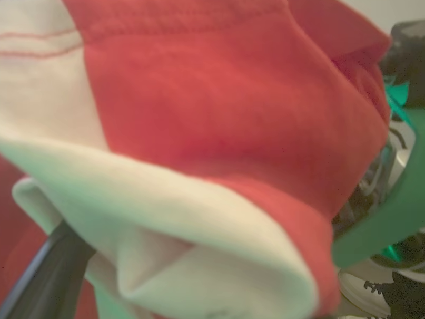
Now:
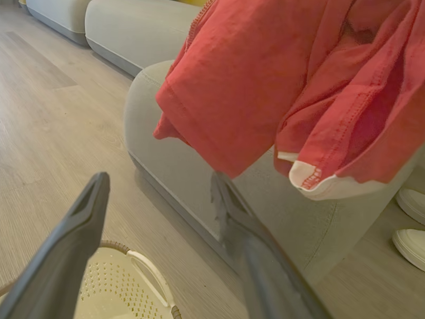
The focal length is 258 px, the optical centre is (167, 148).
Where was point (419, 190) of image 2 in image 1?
[355, 274]
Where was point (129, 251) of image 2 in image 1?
out of view
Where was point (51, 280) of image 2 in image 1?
on the gripper
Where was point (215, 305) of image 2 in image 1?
out of view
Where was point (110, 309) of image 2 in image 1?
out of view
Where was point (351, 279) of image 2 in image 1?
out of view
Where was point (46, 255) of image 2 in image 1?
on the gripper
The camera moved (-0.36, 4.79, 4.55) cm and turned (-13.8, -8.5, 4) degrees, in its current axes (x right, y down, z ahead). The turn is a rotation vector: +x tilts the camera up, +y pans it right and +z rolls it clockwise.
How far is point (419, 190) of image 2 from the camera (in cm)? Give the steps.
Match in image 1: (355, 274)
Lens distortion: too large to triangulate
Depth by eye ≈ 90.4 cm
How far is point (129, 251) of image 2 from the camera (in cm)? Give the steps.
Match in image 1: out of view, so can't triangulate
Depth by eye ≈ 42.5 cm
